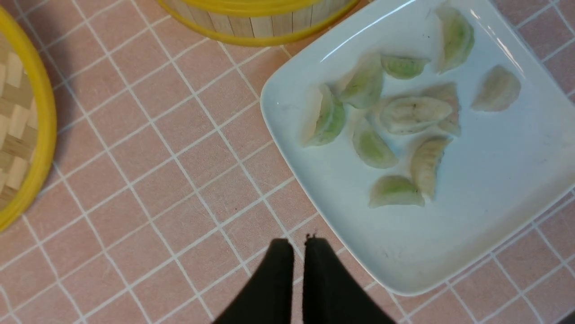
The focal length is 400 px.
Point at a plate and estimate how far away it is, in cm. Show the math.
Position in the image: (506, 176)
Edge pixels: (345, 21), (505, 239)
Apparent size = √((505 − 345)² + (239 − 21)²) = 270 px
True size ≈ 23.8 cm
Distance from the camera = focal length × true size ÷ apparent size = 400 × 23.8 ÷ 270 = 35.3 cm
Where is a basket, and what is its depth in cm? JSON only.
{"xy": [248, 23], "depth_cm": 34.0}
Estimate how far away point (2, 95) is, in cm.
35.8
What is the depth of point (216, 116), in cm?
37.9
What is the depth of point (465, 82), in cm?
37.5
